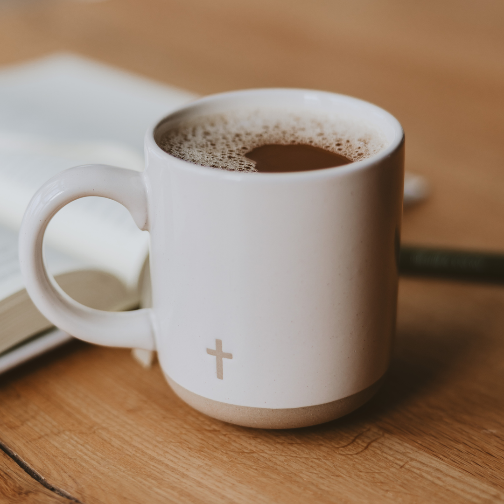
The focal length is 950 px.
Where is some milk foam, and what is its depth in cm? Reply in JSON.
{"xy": [261, 131], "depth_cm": 34.9}
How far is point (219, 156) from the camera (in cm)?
32.9
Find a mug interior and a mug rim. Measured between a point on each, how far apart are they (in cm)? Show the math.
Mug interior: pixel (297, 106), depth ≈ 34.9 cm
Mug rim: pixel (273, 174), depth ≈ 28.2 cm
Offset across the image ≈ 3.2 cm
Depth offset = 34.9 - 28.2 = 6.7 cm
Distance = √(offset across the image² + depth offset²) = √(3.2² + 6.7²) = 7.4 cm
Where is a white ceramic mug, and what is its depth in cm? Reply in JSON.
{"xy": [249, 270], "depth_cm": 29.3}
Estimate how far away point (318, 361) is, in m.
0.31
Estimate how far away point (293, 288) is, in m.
0.29
